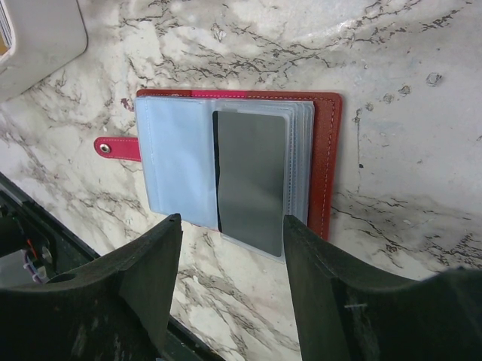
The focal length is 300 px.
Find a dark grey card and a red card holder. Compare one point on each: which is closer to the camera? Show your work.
Dark grey card: at (250, 141), depth ≈ 17.1 cm
Red card holder: at (117, 148), depth ≈ 26.2 cm
Depths: 17.1 < 26.2
Closer: dark grey card
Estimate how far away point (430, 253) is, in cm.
14.7
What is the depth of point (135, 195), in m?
0.285
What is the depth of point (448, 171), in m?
0.133
